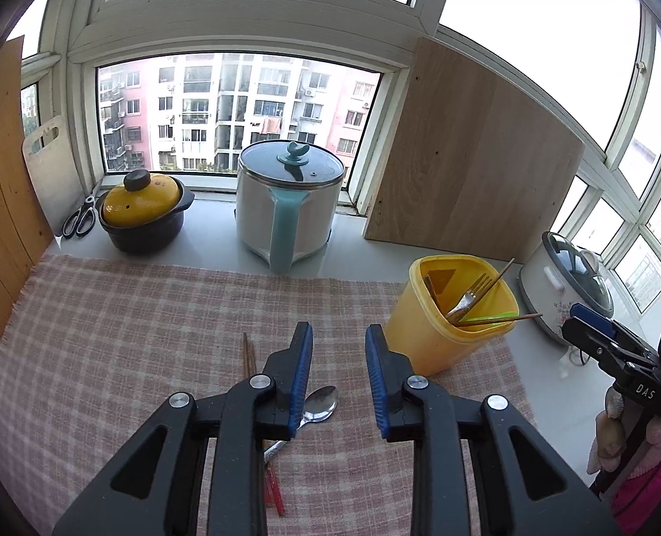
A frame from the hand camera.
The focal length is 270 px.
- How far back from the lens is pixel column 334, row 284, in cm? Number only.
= 42
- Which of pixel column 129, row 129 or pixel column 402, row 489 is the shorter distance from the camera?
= pixel column 402, row 489
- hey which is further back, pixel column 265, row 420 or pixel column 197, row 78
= pixel column 197, row 78
